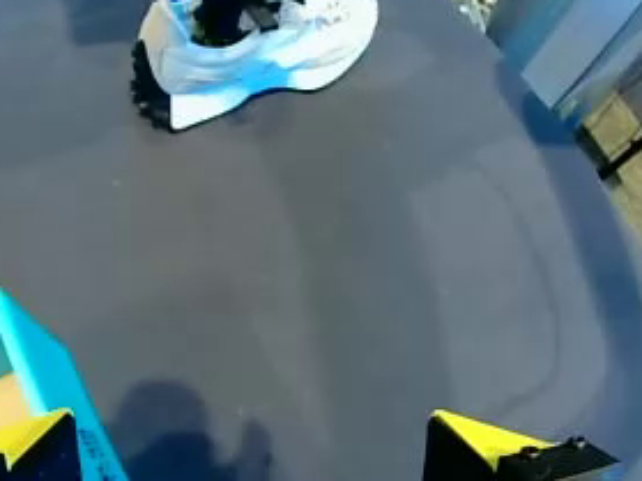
Query: Please tell me the depth of the surface at x=583, y=93 as seen from the camera.
Result: Depth: 0.890 m.
Query: how about the surface at x=516, y=348, is it farther than 0.2 m from the camera
Yes or no?
Result: Yes.
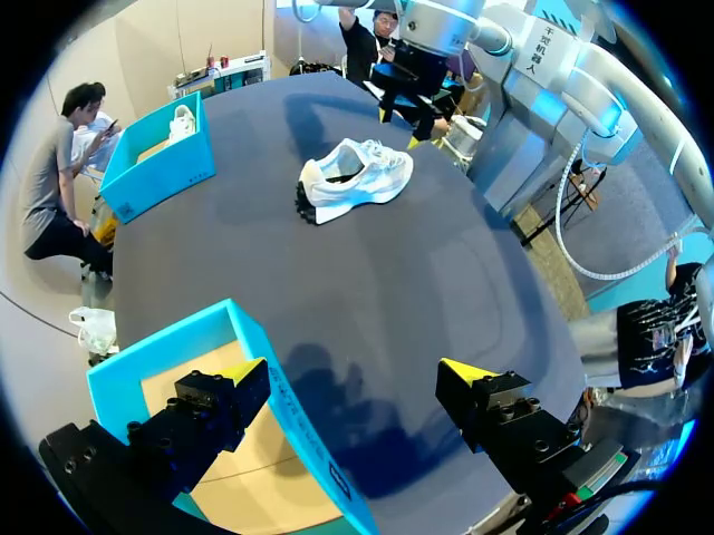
Query: Please tell me the depth of the surface at x=283, y=420 as seen from the camera.
Result: Depth: 0.193 m.
Query: how about the surface at x=435, y=454, is it farther than 0.7 m from the camera
Yes or no?
Result: No.
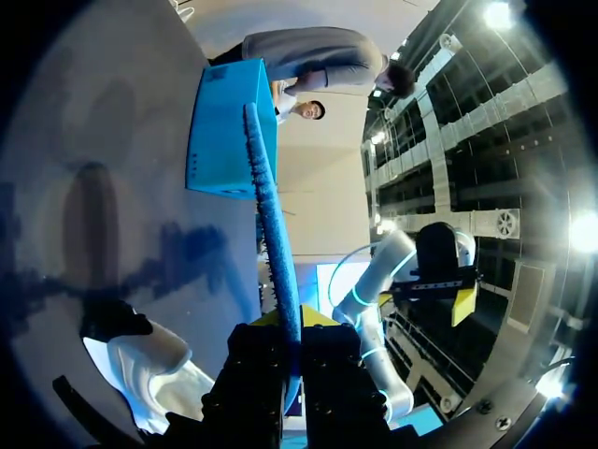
Query: Please tell me the depth of the surface at x=446, y=200 as seen from the camera.
Result: Depth: 3.752 m.
Query: how about the surface at x=283, y=95, is it farther than 0.8 m from the camera
Yes or no?
Result: Yes.
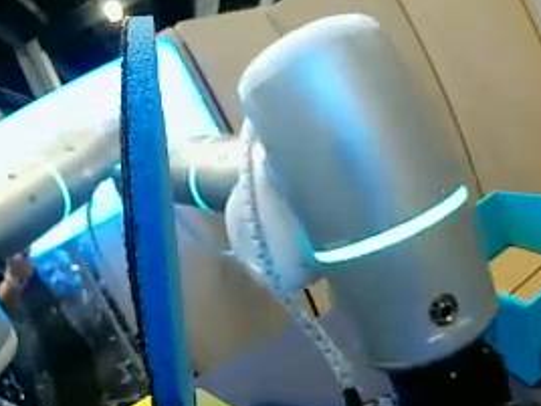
Query: Please tell me the depth of the surface at x=247, y=394 as seen from the camera.
Result: Depth: 0.825 m.
Query: how about the surface at x=477, y=186, is it farther than 1 m from the camera
Yes or no?
Result: Yes.
